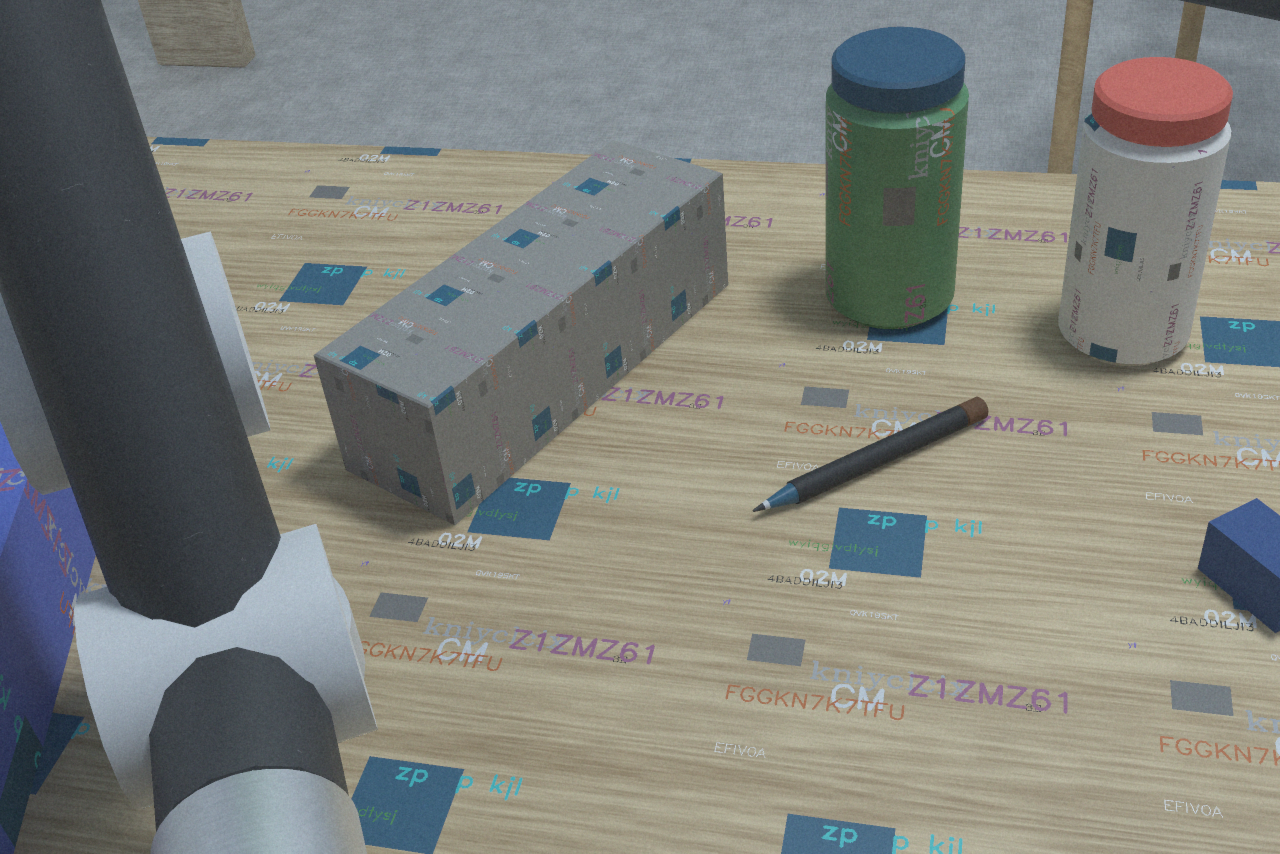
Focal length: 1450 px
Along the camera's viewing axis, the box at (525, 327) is 25 inches out.
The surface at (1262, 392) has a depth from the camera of 26 inches.
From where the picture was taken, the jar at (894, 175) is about 26 inches away.
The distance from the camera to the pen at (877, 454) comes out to 25 inches.
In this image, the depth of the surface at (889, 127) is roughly 25 inches.
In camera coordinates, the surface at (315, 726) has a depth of 16 inches.
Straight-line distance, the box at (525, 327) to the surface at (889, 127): 7 inches.
